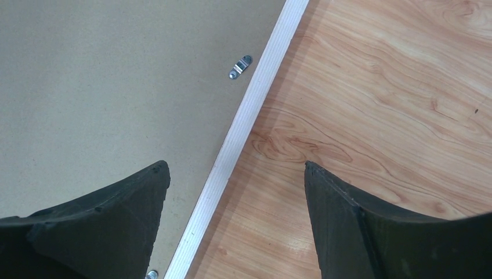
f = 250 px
(1) In which direction and by how much should the end effector translate sideways to align with the small metal clip at (243,63) (mm)?
Solution: right by 6 millimeters
(2) Is the gripper going to be short of the small metal clip at (243,63) even after moving 62 millimeters in the direction it points? Yes or no?
Solution: yes
